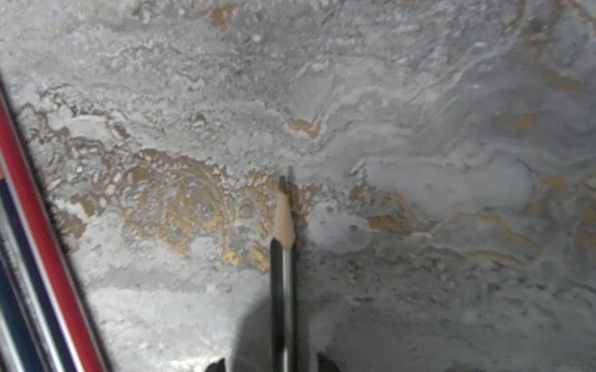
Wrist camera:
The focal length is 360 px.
Ranking the spot at 557,59 and the spot at 137,286 by distance from the camera, which comes out farther?

The spot at 137,286.

What's the distance from my viewpoint to the black pencil at 284,312?

0.101 meters.

What's the as-the-crow-flies distance from the spot at 86,71 to the spot at 137,286?

0.066 meters.

depth of the spot at 524,234

0.092 meters.

Depth estimate for the spot at 483,219, please.

0.093 meters.

depth of the spot at 86,71

0.111 meters.

